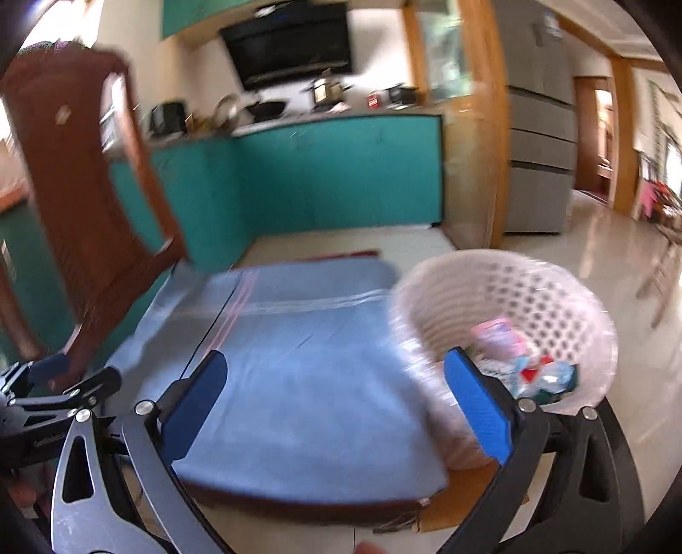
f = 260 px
Is pixel (426,359) less than 20 inches away from where the picture was taken?
Yep.
What is the depth value of pixel (328,404) (inches)?
8.9
Can you tell how far pixel (388,314) is from the camera (inches)?
12.7
